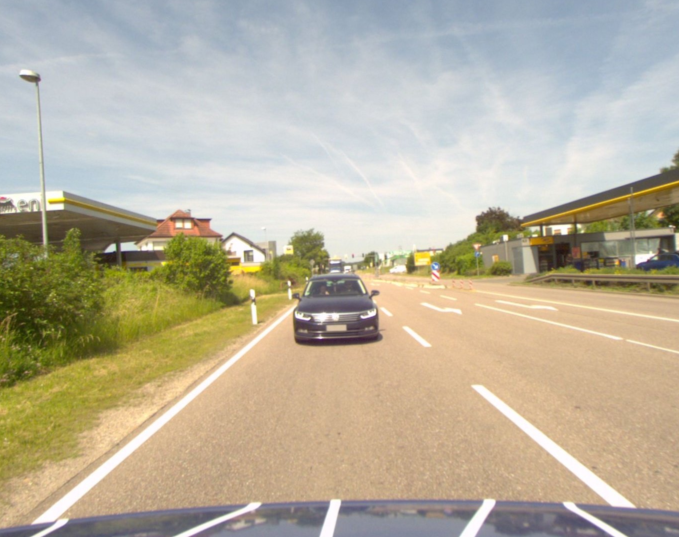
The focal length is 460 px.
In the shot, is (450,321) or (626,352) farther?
(450,321)

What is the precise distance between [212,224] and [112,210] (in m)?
30.5

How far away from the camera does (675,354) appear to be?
7841 mm

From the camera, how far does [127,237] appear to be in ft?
131

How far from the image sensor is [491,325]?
40.4ft

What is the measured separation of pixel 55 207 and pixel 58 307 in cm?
1876

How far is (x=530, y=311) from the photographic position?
15.4 m

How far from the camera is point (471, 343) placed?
9647 millimetres

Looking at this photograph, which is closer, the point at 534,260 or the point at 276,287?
the point at 276,287

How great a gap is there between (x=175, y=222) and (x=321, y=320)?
166 feet

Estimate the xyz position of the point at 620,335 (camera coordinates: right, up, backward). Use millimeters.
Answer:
(6000, -1439, -9774)

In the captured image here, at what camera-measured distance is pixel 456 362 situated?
306 inches

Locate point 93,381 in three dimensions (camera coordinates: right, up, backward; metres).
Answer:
(-4.22, -1.93, -7.73)

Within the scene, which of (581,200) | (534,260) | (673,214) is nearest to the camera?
(581,200)

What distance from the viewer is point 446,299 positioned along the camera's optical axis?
874 inches

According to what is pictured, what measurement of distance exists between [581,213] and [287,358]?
107 feet

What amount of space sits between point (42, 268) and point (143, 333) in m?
3.11

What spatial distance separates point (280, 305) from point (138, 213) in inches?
622

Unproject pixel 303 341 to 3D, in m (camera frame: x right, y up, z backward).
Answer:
(-0.74, -1.49, -9.29)

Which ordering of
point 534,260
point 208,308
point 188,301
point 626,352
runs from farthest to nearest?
point 534,260 → point 208,308 → point 188,301 → point 626,352

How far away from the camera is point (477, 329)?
11573 millimetres

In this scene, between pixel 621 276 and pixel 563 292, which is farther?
pixel 563 292

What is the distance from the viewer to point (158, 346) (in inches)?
434
